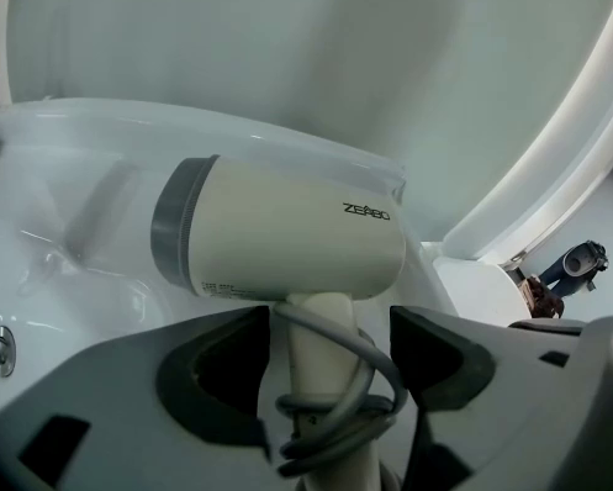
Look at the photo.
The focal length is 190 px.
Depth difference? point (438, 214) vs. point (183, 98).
approx. 403 mm
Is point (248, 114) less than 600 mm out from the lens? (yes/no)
yes
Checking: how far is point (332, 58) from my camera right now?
approx. 188 mm
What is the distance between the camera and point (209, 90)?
approx. 206 mm
